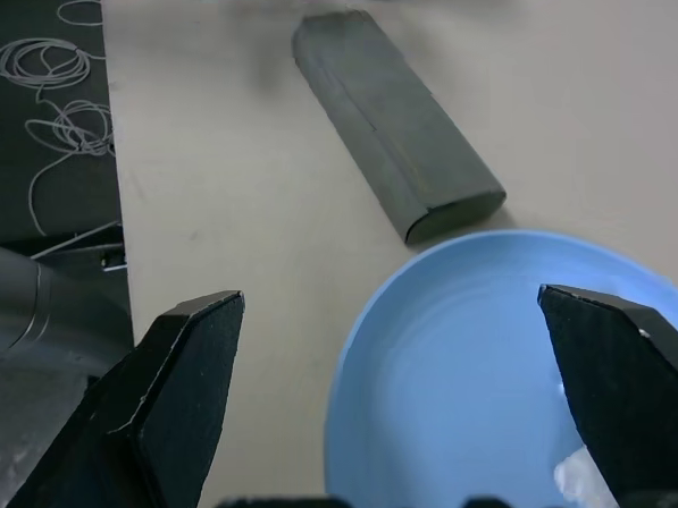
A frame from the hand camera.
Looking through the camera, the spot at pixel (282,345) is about 19 cm away.
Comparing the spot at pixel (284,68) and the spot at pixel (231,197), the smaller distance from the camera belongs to the spot at pixel (231,197).
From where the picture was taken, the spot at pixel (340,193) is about 23 cm away.
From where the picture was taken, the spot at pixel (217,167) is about 23 cm away.
